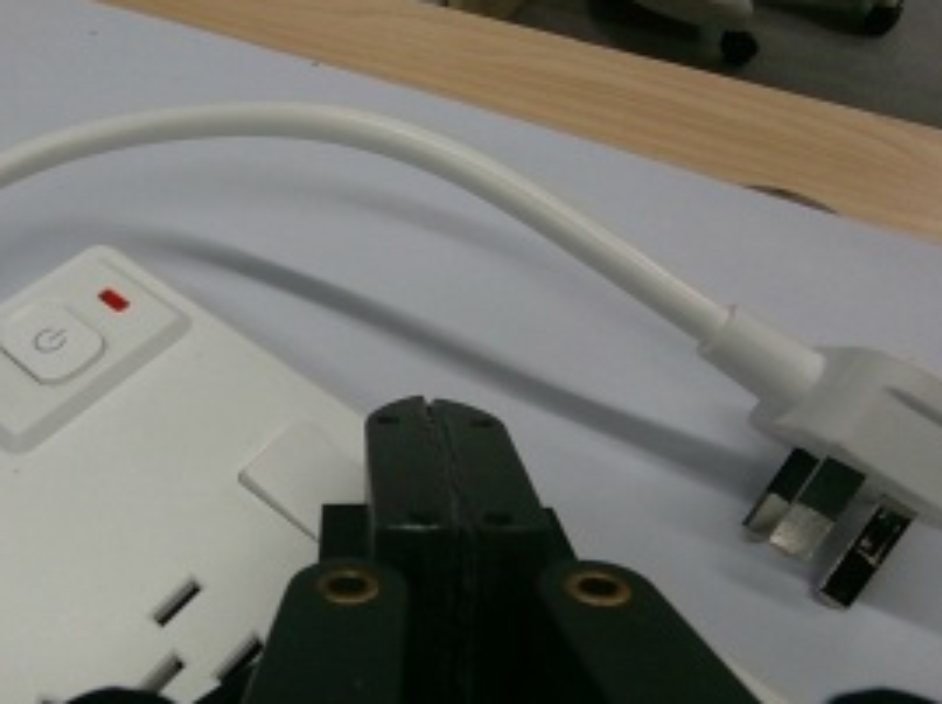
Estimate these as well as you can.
If a crop box centered on the plug were slid until it was centered on the white power strip, would it slide left or right?
left
Suppose the plug moved straight down the image without any sideways drift. Would it end up in the left half of the frame?
no
Someone sees this photo directly on a screen. Which half, left or right, should they look at to find the white power strip?
left
